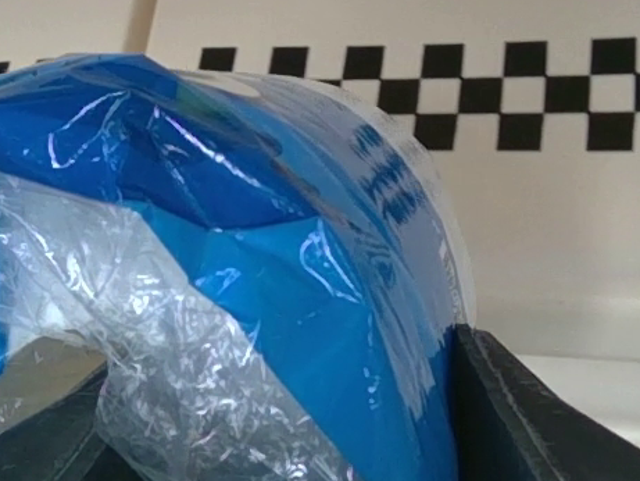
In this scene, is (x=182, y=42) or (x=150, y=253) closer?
(x=150, y=253)

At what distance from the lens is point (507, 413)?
0.10 m

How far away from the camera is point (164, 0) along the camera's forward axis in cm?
30.5

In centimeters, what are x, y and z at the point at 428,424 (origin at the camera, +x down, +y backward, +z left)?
(2.4, -11.6, -1.4)

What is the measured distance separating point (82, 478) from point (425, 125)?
190mm

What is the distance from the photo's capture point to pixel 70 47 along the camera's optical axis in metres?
0.31

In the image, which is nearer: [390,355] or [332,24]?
[390,355]

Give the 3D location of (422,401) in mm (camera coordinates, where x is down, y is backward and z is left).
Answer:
(21, -118, -14)

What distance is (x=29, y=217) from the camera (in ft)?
0.38

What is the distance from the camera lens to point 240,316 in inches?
4.27

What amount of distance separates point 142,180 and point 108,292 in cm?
1.5

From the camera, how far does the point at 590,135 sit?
9.69 inches

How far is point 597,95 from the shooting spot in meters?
0.25

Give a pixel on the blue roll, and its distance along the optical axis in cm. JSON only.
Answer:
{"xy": [120, 212], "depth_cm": 11.1}

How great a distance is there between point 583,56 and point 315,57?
81 millimetres

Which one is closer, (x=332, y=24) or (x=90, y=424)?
(x=90, y=424)

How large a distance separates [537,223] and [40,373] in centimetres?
15.3

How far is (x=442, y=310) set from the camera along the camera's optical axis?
146mm
